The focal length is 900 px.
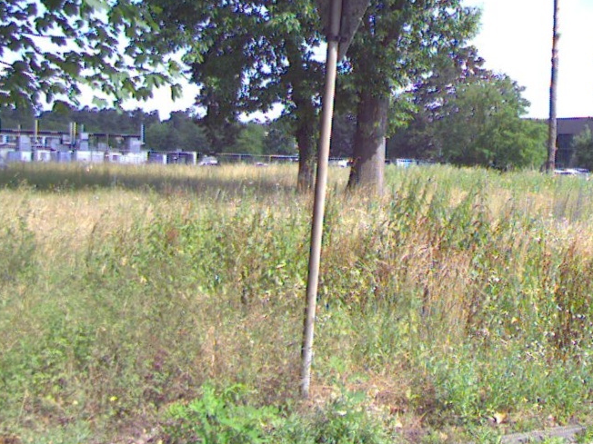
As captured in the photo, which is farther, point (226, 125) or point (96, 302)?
point (226, 125)

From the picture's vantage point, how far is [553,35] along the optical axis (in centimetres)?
5355

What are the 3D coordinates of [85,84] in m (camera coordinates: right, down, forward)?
(-1.65, -1.04, 7.06)

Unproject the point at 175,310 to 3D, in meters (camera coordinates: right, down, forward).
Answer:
(-0.77, 0.54, 5.77)

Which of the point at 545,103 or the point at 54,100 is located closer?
the point at 54,100

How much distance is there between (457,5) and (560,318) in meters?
24.9

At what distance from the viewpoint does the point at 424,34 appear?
96.5 ft

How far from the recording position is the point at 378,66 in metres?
27.8

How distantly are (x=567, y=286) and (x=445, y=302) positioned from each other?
3.06 feet

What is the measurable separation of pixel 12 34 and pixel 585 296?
4.91 meters

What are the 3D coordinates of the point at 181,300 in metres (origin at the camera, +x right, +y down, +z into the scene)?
(-0.71, 0.47, 5.63)

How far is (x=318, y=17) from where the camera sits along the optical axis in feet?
16.0

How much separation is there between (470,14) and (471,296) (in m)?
22.9

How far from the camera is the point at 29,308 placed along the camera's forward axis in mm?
6120

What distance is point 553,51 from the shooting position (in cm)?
5366

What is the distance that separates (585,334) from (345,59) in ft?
75.4

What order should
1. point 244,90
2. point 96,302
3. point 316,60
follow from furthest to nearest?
point 244,90 → point 96,302 → point 316,60

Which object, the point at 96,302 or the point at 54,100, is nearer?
the point at 96,302

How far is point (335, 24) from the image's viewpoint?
16.0 ft

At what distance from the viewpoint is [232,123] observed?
36889 mm

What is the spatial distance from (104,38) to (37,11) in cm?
100

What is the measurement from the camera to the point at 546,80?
53.8 m

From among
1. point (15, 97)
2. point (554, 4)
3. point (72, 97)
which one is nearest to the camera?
point (15, 97)
